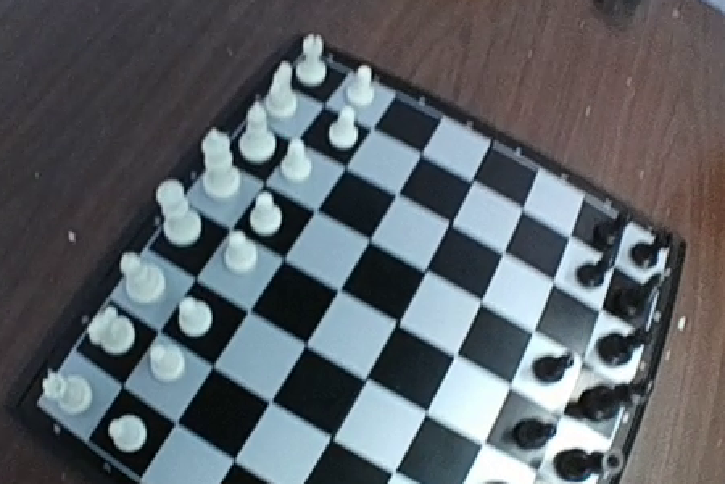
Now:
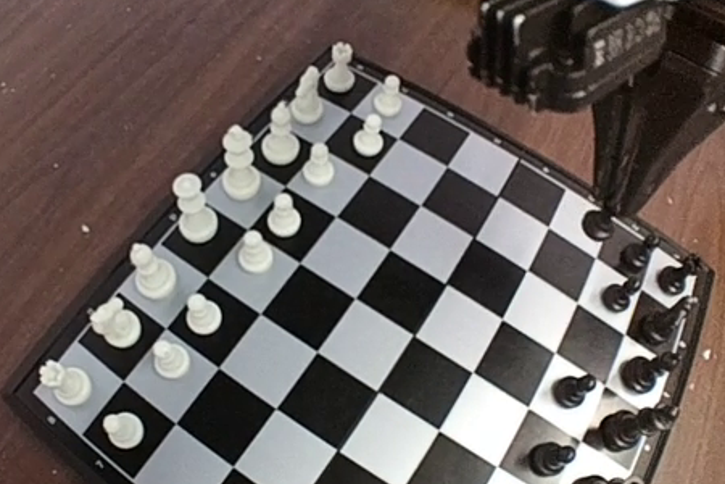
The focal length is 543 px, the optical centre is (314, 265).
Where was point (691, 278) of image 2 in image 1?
[664, 251]
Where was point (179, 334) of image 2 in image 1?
[172, 337]
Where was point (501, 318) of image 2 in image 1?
[480, 302]
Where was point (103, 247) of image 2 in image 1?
[91, 253]
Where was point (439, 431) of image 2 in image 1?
[426, 414]
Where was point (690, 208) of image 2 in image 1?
[661, 181]
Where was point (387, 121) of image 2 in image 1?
[360, 112]
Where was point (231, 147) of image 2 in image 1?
[209, 152]
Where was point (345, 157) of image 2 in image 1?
[321, 151]
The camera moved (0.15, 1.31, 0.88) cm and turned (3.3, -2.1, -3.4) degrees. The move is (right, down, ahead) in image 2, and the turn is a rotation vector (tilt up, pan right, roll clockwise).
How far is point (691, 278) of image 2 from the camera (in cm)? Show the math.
In image 1: (664, 251)
Lens distortion: too large to triangulate
Depth ≈ 26.2 cm
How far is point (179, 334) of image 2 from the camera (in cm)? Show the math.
In image 1: (172, 337)
Lens distortion: small
Without the rotation = (172, 337) rotated by (-3.3, 2.1, 3.4) degrees = (187, 360)
Shift in y = 360 − 334 = 26 px
Pixels from centre = 360 − 265 = 95 px
Depth = (focal length × move down − pixels from centre × move ahead) ÷ shift = (543 × 1.31 − 95 × 0.88) ÷ 26 = (711.33 − 83.6) ÷ 26 = 627.73 ÷ 26 = 24.1 cm
